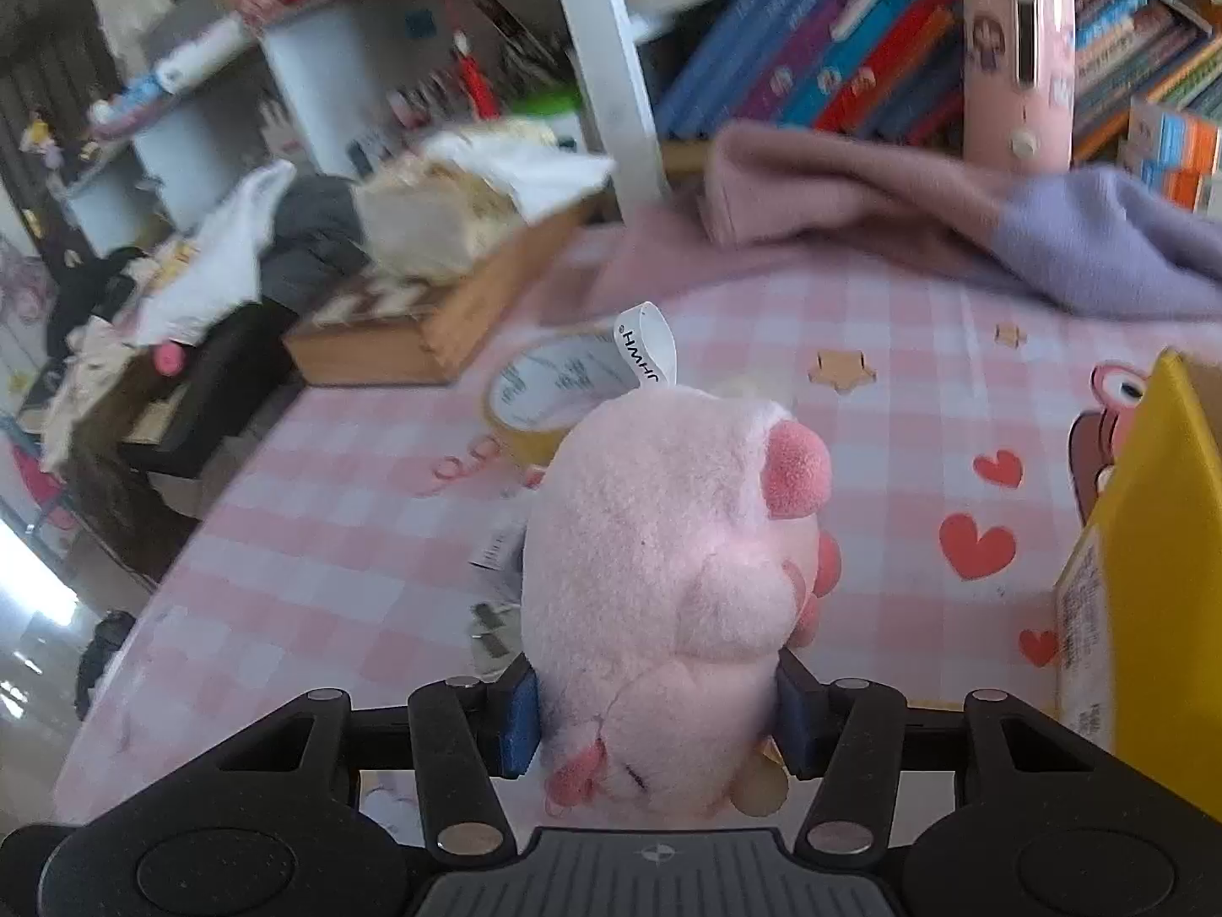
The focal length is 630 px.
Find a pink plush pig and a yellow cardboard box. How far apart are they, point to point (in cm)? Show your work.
Pink plush pig: pixel (677, 550), depth ~ 10.9 cm
Yellow cardboard box: pixel (1165, 688), depth ~ 10.8 cm
Gap in the image plane ~ 12.2 cm
Depth gap = 10.9 - 10.8 = 0.1 cm
Total distance = sqrt(gap in the image plane**2 + depth gap**2) = sqrt(12.2**2 + 0.1**2) = 12.2 cm
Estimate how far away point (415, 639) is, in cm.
26.4
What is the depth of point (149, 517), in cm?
52.1
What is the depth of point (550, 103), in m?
0.506
